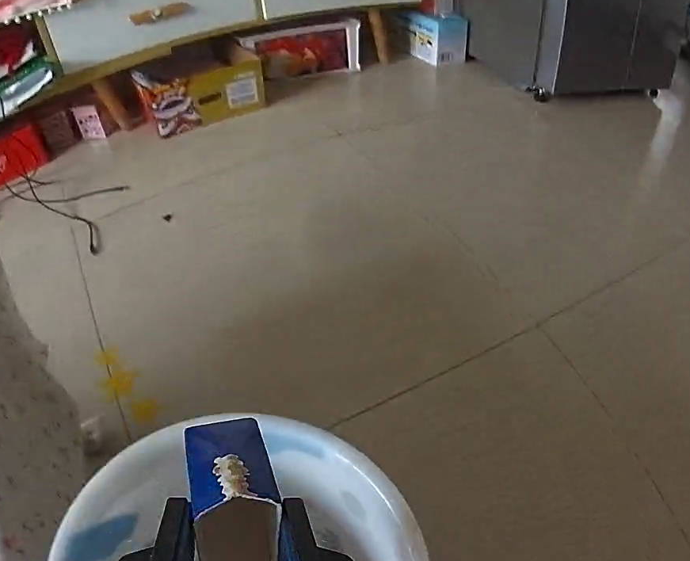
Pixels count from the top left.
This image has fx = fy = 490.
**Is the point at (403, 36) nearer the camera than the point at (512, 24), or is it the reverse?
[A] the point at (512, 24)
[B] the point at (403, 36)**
[A]

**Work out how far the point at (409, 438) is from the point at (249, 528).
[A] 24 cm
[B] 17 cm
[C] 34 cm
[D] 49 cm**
[D]

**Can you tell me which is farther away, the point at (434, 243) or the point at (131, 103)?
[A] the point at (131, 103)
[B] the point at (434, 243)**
[A]

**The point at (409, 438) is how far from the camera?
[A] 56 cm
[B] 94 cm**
[A]

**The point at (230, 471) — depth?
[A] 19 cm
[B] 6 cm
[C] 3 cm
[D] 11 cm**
[D]

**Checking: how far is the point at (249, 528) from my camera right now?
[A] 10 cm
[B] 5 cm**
[A]

